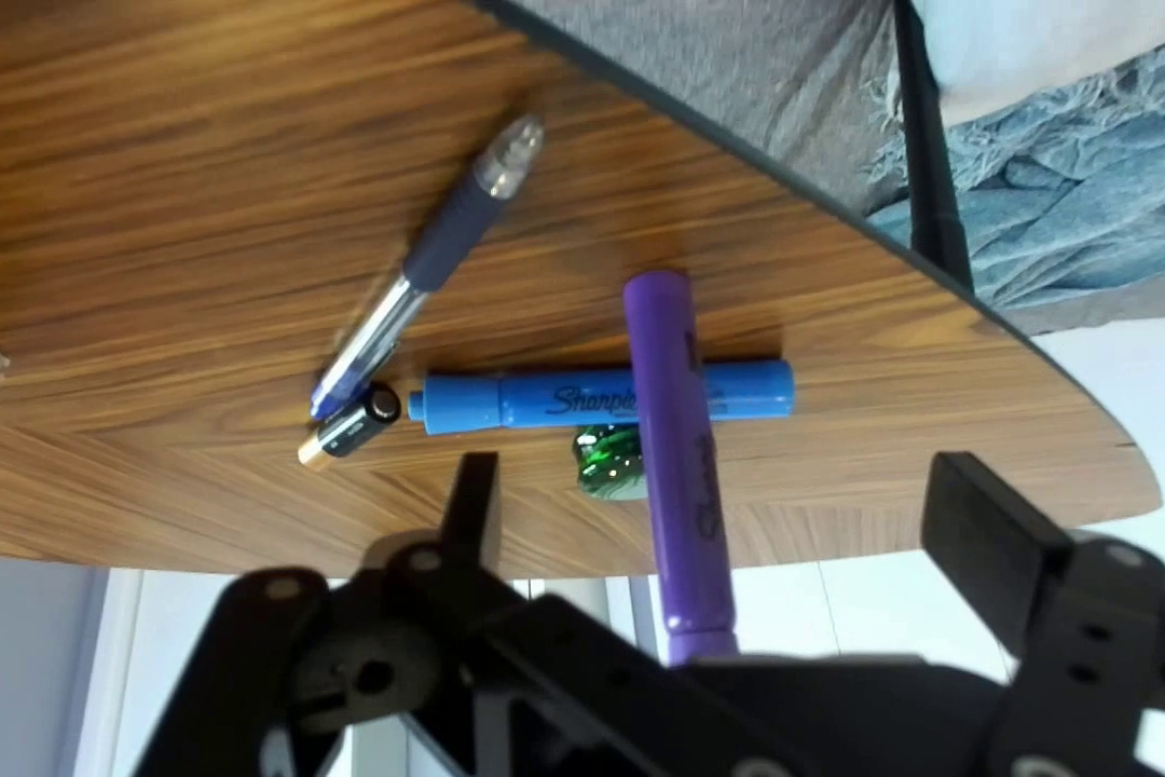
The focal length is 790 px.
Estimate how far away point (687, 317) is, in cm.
21.3
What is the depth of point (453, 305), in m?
0.224
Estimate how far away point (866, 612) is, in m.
1.981
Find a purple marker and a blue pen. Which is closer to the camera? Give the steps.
Purple marker: pixel (660, 311), depth ~ 21.0 cm
Blue pen: pixel (463, 403), depth ~ 25.2 cm
Comparison: 21.0 < 25.2
Closer: purple marker
